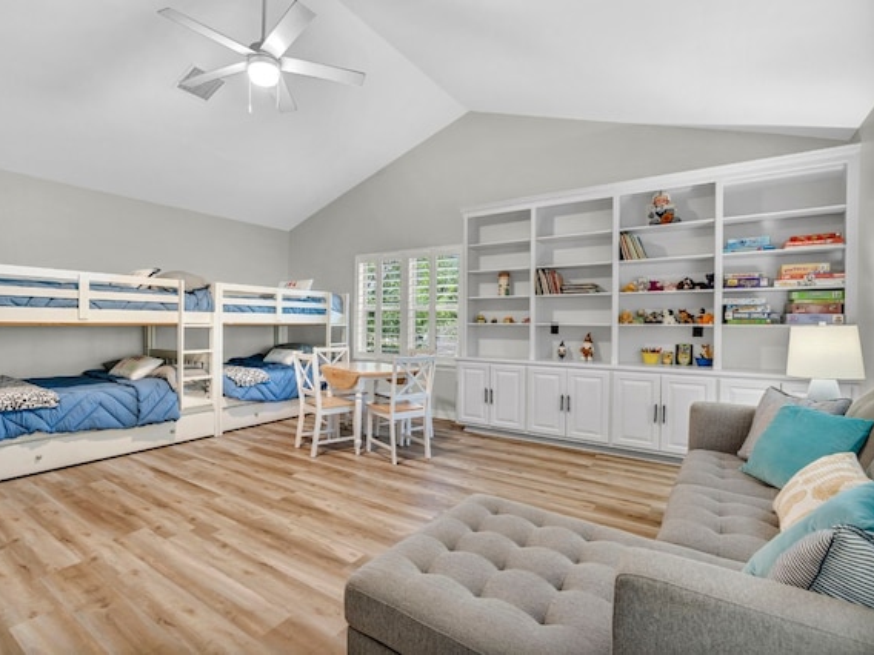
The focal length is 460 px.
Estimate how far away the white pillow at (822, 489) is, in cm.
162.3
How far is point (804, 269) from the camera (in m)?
3.54
